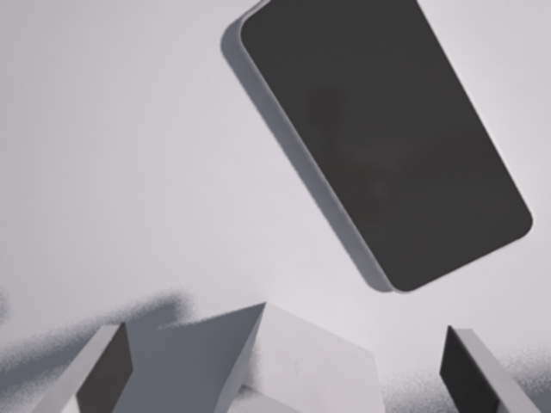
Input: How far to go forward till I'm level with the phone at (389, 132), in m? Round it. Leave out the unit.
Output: 0.08
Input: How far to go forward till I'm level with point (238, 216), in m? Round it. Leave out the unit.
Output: 0.09
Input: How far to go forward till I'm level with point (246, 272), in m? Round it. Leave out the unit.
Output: 0.09
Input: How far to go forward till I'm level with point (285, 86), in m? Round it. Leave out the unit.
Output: 0.09
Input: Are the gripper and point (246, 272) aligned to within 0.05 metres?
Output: yes
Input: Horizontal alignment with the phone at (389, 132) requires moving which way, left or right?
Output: right
